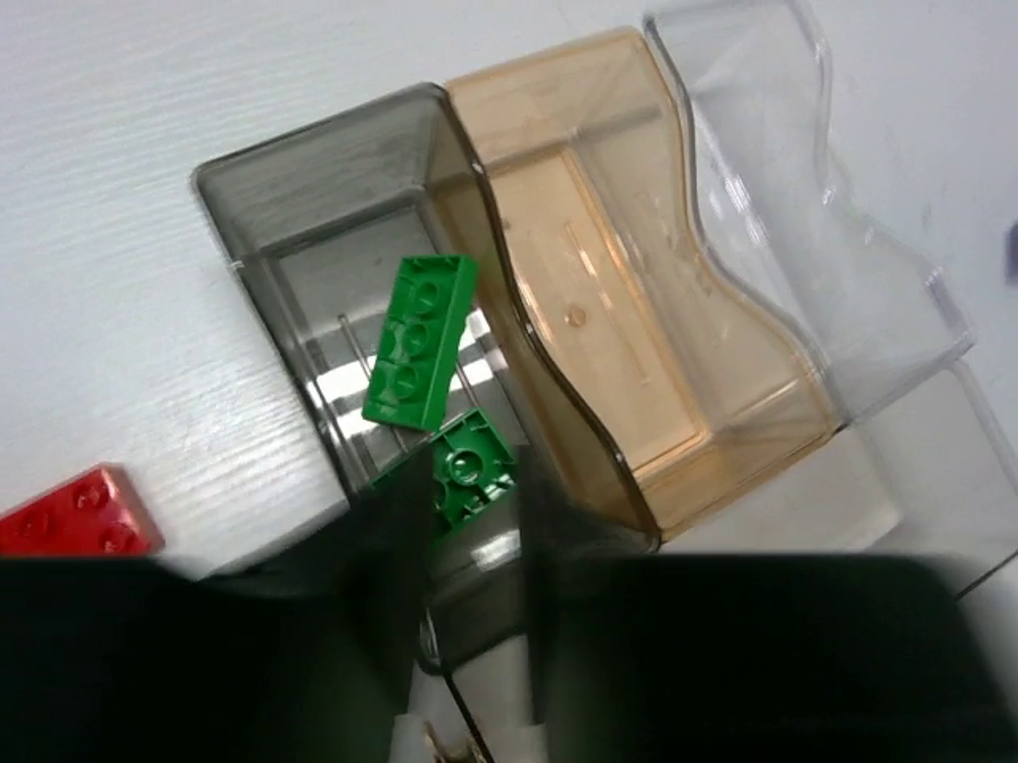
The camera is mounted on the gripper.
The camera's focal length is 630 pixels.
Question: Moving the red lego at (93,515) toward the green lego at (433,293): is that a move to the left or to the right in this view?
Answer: right

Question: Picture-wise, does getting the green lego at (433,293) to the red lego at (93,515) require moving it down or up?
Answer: down

